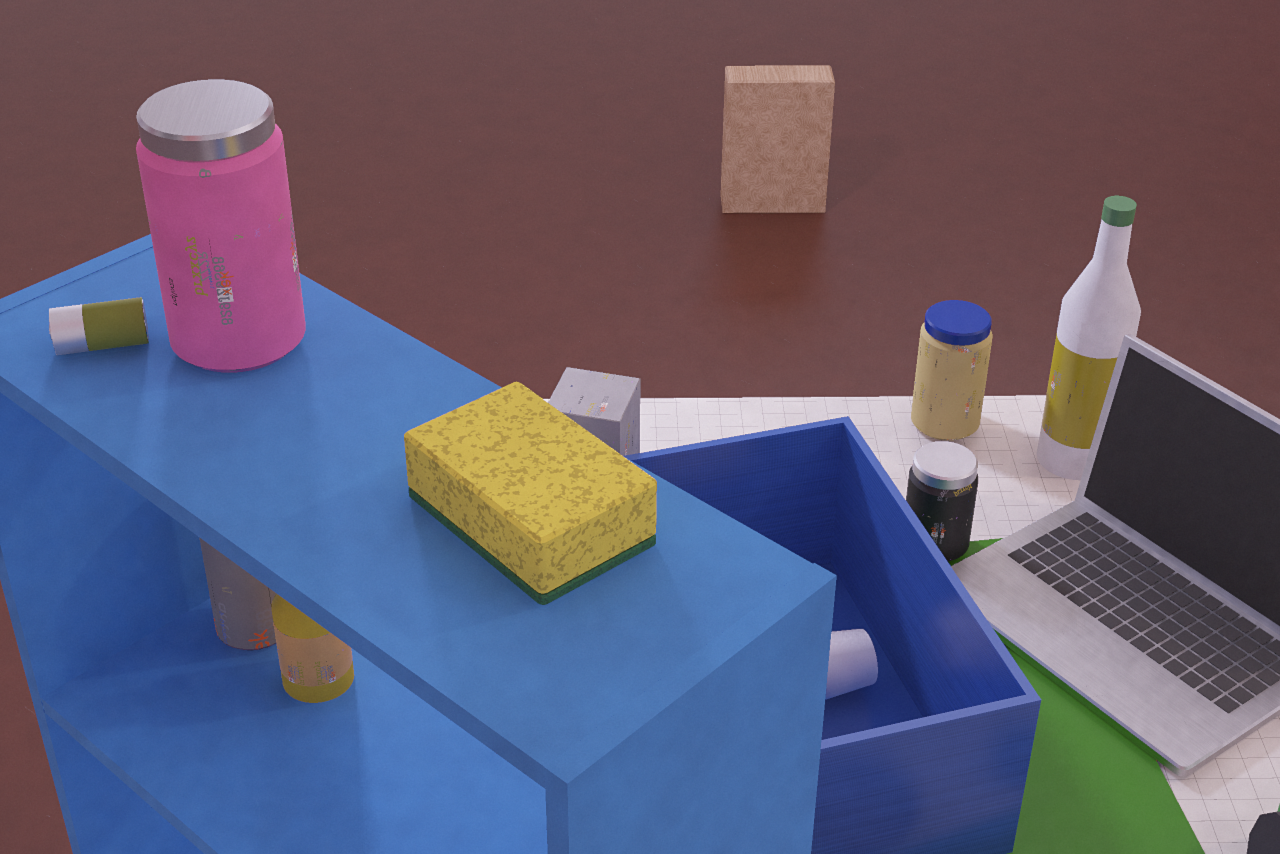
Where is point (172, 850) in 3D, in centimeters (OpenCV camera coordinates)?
(-34.6, 31.3, 134.0)

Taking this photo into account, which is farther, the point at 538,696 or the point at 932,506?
the point at 932,506

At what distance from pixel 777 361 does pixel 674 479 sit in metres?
1.778

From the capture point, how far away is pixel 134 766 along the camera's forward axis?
113.1cm

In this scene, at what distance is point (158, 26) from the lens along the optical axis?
458.9 centimetres

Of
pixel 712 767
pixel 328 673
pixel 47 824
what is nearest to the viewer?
pixel 712 767

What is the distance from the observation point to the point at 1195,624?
165.7 cm

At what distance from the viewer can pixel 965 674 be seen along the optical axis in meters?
1.466

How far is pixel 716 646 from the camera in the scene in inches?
32.04

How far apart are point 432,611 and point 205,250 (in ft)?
0.794

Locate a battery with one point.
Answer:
(98,326)

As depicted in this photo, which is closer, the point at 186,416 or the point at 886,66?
the point at 186,416

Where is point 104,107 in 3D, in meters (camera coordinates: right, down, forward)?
(-1.246, -0.744, 4.215)

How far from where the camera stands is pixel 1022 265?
3.663m

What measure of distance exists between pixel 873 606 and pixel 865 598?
1.8 centimetres

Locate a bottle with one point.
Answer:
[1089,345]

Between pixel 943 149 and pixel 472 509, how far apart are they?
3.375 meters

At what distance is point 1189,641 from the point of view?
1.638 m

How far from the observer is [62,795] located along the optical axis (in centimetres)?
123.9
